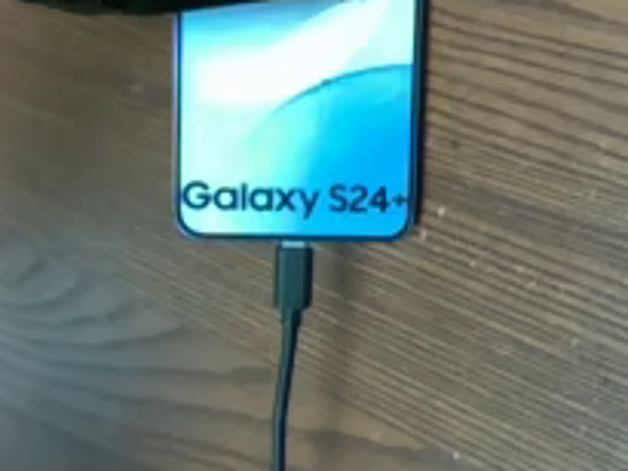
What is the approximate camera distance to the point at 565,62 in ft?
0.931

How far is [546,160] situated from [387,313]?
8.1 cm

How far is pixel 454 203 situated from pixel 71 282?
205 millimetres

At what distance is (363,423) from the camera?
0.352m

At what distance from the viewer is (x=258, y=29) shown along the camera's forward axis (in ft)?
1.047

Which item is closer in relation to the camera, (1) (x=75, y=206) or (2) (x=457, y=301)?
(2) (x=457, y=301)

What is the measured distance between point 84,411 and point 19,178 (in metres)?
0.109

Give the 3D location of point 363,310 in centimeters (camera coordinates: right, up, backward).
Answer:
(1.8, -2.6, -34.6)

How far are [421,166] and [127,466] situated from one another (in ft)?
0.669

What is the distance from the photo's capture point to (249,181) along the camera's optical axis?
0.328m

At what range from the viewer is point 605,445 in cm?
29.0

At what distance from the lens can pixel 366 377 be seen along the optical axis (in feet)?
1.144

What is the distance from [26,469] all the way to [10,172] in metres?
0.140

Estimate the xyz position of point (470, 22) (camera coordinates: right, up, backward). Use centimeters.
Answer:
(4.9, 6.6, -30.4)

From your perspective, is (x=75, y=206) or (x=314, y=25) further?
(x=75, y=206)

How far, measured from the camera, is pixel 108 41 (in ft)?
1.377

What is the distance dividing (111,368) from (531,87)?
0.769 feet

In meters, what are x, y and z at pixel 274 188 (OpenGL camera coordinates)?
(-0.011, 0.016, -0.327)

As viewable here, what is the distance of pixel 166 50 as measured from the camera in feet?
1.300

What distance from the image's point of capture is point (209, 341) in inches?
15.71
